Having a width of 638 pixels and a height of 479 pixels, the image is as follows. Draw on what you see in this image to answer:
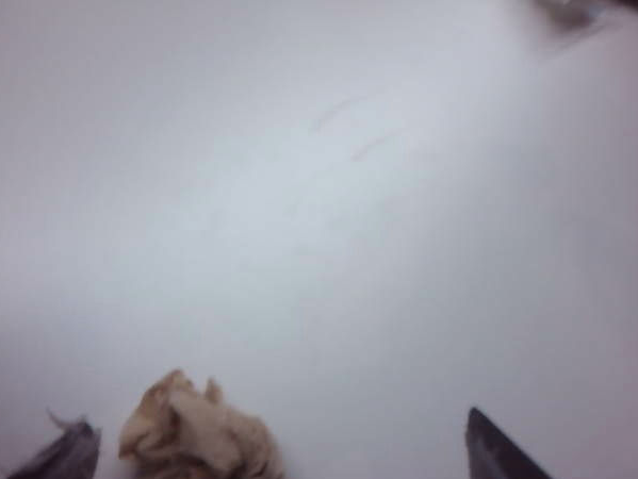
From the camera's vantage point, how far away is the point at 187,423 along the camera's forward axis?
142 mm

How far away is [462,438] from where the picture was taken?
89mm

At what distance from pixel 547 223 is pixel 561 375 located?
84mm

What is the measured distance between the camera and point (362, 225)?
0.767ft

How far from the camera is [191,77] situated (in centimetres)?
26.5

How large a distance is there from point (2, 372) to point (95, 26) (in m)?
0.194

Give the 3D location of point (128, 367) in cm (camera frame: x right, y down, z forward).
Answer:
(-7.0, 4.7, 18.0)

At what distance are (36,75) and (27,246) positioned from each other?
0.102 meters

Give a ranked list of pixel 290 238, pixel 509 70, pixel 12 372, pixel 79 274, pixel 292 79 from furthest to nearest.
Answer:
1. pixel 509 70
2. pixel 292 79
3. pixel 290 238
4. pixel 79 274
5. pixel 12 372

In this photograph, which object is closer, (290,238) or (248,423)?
(248,423)

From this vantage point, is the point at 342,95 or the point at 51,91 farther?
the point at 342,95

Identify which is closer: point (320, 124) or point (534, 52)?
point (320, 124)

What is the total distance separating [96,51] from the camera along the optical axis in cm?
26.2

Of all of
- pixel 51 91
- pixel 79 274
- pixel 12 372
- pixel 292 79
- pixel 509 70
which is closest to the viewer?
pixel 12 372

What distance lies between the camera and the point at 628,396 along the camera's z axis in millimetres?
212

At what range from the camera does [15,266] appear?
0.192 meters

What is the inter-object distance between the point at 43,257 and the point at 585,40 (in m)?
0.383

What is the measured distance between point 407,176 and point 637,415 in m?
0.151

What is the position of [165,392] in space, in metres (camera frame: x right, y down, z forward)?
(-0.052, 0.052, 0.165)

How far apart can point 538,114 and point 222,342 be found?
0.791 ft

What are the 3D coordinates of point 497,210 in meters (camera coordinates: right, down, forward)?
(0.095, -0.016, 0.255)

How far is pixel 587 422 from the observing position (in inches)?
7.93

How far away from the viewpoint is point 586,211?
267mm
